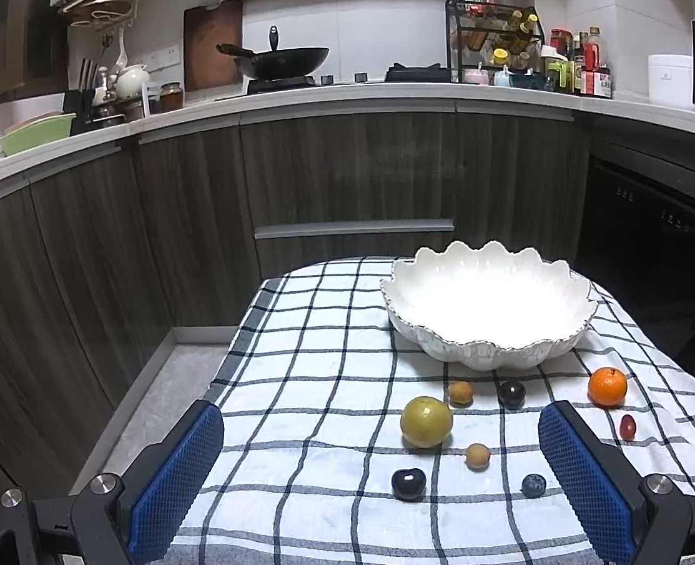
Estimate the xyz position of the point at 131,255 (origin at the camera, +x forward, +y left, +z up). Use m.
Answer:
(1.042, 0.667, 0.087)

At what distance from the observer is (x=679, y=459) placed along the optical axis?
0.225 m

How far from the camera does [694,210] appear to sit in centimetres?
49.3

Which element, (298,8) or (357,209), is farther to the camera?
(298,8)

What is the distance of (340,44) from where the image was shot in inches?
51.93

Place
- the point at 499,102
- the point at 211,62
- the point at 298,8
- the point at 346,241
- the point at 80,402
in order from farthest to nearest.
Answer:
1. the point at 211,62
2. the point at 298,8
3. the point at 346,241
4. the point at 499,102
5. the point at 80,402

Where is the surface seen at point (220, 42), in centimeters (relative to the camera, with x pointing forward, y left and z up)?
(130.6, 55.2, 99.8)

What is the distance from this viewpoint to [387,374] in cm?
43.1

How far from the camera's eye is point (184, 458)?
8.1 centimetres

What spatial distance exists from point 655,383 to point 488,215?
78.2 cm

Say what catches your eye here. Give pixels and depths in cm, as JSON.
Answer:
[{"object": "wok", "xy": [285, 59], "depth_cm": 106.4}, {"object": "mandarin", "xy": [608, 387], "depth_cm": 32.0}, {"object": "blueberry", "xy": [534, 484], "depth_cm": 25.6}, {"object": "checked cloth", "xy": [323, 525], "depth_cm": 26.0}, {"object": "green apple", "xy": [426, 422], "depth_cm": 31.0}, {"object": "dark plum", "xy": [511, 392], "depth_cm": 35.6}]

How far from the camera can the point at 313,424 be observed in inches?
14.43

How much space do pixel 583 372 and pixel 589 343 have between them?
0.212ft

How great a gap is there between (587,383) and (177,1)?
1.885m

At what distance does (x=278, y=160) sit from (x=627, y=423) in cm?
99.0

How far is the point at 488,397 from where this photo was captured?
0.378 meters

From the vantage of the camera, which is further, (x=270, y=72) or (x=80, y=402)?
(x=270, y=72)

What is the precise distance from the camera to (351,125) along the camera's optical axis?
0.961 m
